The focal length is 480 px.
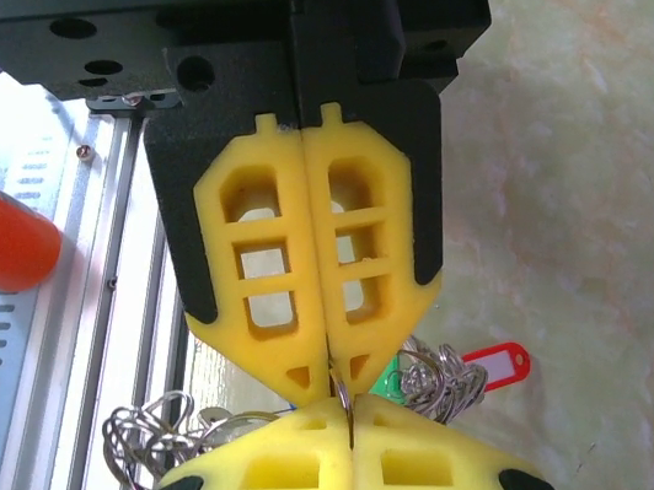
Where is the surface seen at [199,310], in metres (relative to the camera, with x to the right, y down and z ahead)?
(-0.023, 0.012, 0.089)

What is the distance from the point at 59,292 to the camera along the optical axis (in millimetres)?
304

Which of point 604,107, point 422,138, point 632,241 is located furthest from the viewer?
point 604,107

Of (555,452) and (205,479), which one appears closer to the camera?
(205,479)

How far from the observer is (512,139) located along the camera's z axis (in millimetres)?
317

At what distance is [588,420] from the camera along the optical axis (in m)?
0.262

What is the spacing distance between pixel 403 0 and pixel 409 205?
0.169 ft

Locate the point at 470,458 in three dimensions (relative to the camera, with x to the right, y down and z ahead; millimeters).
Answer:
(20, 30, 67)

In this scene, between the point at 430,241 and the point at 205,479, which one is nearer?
the point at 205,479

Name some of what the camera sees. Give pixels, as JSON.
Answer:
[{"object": "red tag", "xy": [494, 367]}]

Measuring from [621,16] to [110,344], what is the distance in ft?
1.385

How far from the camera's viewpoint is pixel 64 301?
302mm

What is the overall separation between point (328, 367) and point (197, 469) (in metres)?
0.036

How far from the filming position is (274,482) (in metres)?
0.074

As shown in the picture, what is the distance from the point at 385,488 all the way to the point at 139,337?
264mm

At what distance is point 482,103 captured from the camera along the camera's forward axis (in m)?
0.327

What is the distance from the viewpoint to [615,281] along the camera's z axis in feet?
0.932

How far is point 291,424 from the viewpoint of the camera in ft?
0.261
